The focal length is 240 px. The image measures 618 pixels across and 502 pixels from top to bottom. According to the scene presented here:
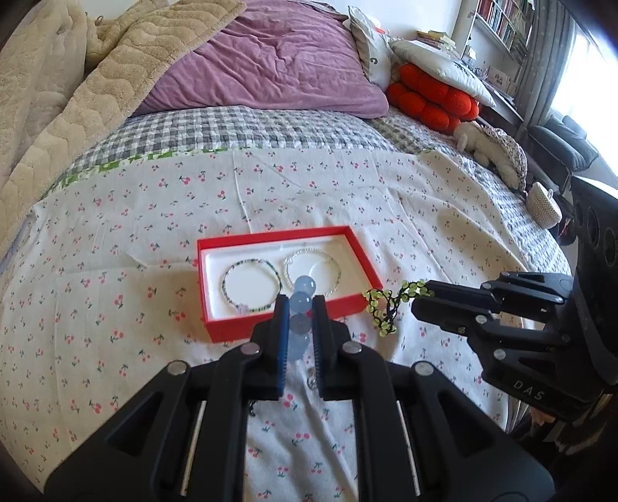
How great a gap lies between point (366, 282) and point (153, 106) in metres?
0.591

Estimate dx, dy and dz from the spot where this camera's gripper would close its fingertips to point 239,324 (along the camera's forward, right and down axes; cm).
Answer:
(6.4, -5.1, 3.6)

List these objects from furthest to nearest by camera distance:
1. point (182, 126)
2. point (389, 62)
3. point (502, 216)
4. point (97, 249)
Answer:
point (389, 62) > point (502, 216) > point (182, 126) > point (97, 249)

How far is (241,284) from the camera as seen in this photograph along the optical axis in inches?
9.06

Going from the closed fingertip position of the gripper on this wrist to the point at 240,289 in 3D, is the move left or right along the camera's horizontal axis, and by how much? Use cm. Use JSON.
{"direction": "left", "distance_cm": 5.7}

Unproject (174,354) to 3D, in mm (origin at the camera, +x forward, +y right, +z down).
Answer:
(191, -121, 108)

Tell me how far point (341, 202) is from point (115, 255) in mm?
337

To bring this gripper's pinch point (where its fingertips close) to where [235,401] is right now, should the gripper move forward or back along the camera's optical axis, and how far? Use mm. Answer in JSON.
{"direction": "back", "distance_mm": 76}

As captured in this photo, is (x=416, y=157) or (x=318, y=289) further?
(x=416, y=157)

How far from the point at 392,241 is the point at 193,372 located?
1.144 ft

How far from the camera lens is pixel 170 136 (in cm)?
35.6

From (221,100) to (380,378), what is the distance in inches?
24.27

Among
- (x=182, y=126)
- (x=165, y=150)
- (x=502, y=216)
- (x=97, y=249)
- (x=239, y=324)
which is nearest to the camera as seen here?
(x=239, y=324)

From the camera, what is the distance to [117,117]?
13.55 inches

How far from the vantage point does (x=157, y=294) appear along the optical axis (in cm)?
22.2

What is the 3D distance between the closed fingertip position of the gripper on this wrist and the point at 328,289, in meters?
0.124

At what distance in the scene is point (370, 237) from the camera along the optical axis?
0.348 m

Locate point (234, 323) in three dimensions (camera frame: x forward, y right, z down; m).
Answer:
(0.188, -0.054, 0.067)

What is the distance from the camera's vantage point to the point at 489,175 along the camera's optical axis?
54.4 cm

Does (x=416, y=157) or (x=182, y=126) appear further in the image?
(x=416, y=157)

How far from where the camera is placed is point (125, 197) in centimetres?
29.1

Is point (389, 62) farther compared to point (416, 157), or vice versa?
point (389, 62)

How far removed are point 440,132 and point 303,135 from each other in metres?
0.679

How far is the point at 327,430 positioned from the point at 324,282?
0.160 meters

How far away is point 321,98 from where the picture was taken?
579 millimetres

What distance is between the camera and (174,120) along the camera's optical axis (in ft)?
1.286

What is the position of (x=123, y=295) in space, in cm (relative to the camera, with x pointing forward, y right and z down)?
(21.2, -20.0, 5.9)
